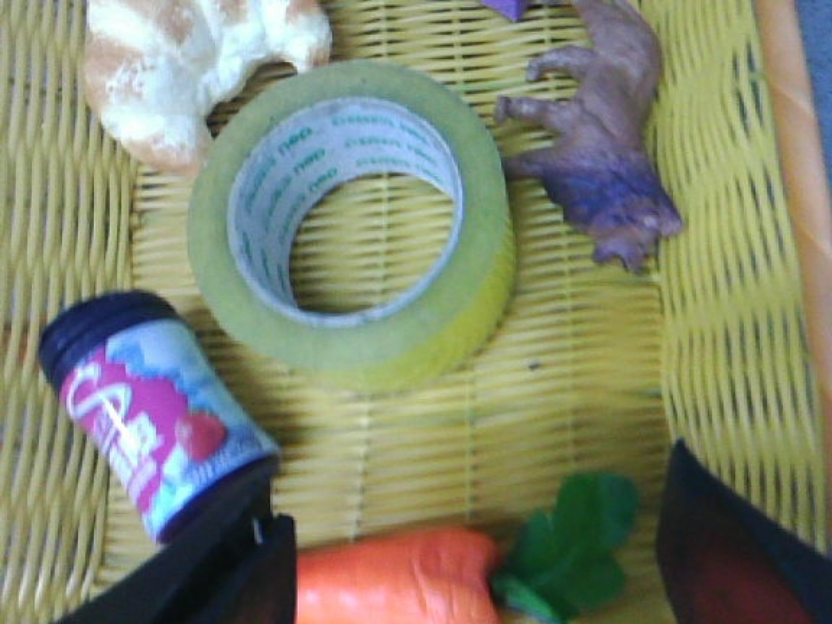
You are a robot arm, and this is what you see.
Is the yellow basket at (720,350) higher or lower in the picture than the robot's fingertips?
Higher
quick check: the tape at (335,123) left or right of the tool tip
Left
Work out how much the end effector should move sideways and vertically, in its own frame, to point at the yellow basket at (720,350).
Right by 0.086 meters / down by 0.022 meters
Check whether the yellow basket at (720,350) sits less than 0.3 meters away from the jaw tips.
Yes
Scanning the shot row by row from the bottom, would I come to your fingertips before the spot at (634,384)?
Yes
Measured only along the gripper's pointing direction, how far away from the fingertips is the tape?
0.175 meters
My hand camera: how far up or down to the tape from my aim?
Up by 0.050 meters
